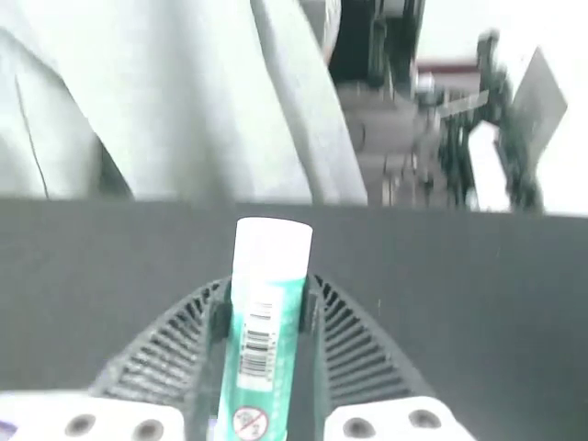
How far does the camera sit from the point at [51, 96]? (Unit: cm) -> 57.0 cm.
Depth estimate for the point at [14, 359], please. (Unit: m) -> 0.431 m.
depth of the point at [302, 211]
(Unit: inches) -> Somewhere near 18.6 in.
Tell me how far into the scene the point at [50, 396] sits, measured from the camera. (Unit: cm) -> It's about 39.9 cm away.
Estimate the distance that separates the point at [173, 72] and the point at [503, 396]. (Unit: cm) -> I'd say 47.0 cm.
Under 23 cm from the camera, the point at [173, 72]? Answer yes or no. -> No
